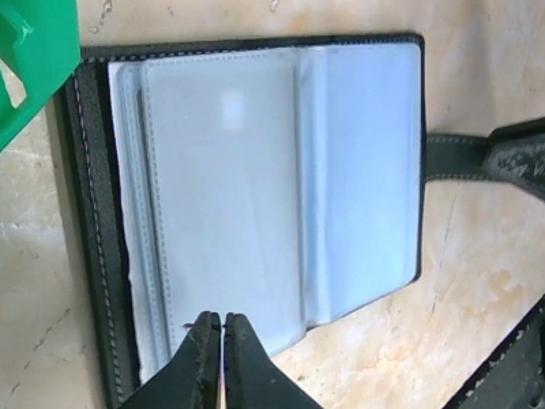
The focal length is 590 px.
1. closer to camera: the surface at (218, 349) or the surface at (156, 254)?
the surface at (218, 349)
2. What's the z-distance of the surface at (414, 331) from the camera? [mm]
283 mm
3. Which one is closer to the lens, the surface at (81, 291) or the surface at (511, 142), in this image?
the surface at (81, 291)
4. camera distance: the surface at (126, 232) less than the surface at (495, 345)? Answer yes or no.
yes
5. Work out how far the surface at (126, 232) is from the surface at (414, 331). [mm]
177 mm
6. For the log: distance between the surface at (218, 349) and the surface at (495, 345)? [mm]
280 mm
